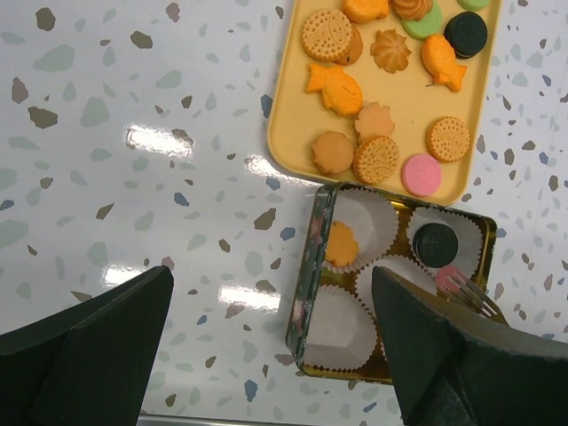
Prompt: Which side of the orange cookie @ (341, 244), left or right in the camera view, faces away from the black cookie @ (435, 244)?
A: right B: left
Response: B

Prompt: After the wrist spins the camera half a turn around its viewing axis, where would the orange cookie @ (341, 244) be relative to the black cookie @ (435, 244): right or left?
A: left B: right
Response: B

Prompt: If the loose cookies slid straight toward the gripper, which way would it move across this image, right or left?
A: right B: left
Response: B

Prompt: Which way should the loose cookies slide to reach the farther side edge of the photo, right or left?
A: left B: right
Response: A

